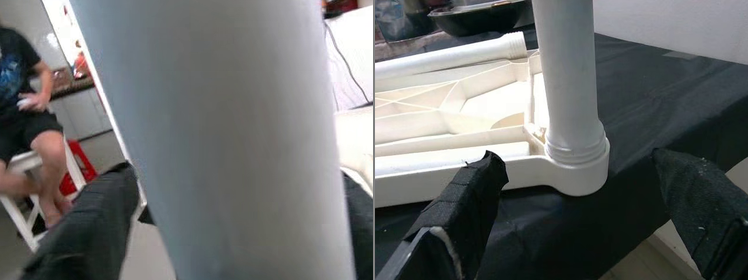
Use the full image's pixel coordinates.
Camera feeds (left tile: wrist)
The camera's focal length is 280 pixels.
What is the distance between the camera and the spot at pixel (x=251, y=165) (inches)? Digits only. 1.8
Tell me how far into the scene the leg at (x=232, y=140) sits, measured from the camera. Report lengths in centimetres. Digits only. 4.5
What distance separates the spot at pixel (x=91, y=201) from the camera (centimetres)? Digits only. 7.2
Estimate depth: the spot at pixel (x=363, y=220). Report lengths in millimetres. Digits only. 64
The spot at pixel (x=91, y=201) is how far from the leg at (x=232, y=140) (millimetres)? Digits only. 45
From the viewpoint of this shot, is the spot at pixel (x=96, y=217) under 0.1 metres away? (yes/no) yes
